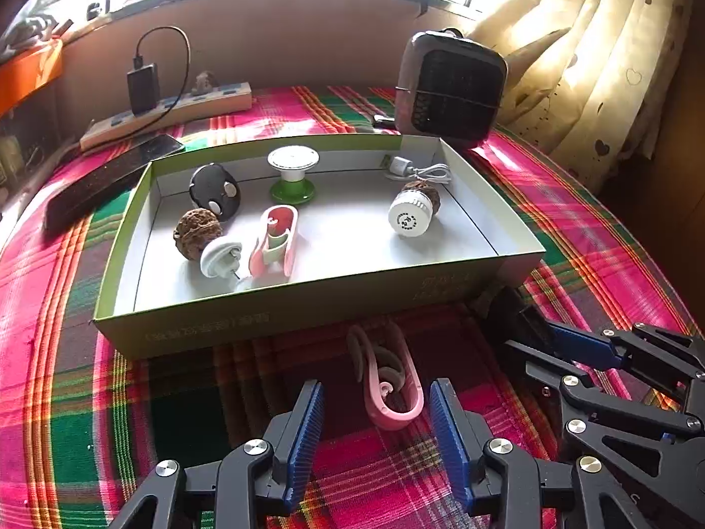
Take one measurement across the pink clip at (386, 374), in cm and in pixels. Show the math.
Real span ≈ 2.2 cm
Edge pixels: (363, 381), (413, 366)
Apparent span = √((413 - 363)² + (381 - 366)²) = 52 px
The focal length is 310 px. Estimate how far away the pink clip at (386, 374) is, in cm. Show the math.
Depth = focal length × real span / apparent span = 310 × 2.2 / 52 = 13.1 cm
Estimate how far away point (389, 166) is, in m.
0.23
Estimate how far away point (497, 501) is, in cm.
6.2
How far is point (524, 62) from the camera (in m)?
0.40
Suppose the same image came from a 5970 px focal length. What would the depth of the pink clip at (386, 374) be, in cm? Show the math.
Depth = focal length × real span / apparent span = 5970 × 2.2 / 52 = 252.6 cm
